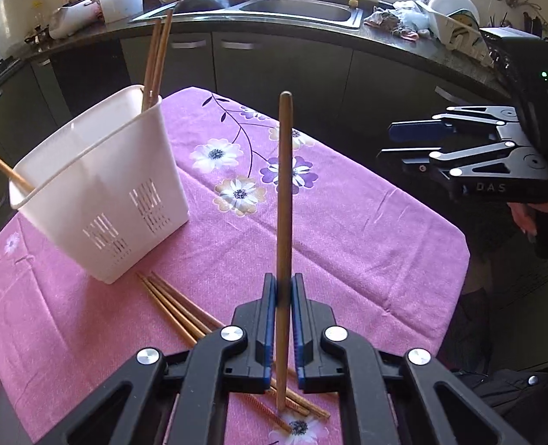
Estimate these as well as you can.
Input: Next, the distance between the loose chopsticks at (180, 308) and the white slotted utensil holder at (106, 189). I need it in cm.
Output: Around 13.4 centimeters.
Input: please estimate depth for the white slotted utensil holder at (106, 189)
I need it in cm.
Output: Around 18.2 centimeters.
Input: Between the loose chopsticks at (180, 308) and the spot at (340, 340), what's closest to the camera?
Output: The spot at (340, 340).
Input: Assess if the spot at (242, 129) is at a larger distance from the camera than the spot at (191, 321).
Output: Yep.
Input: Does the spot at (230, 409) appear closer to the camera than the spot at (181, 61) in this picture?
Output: Yep.
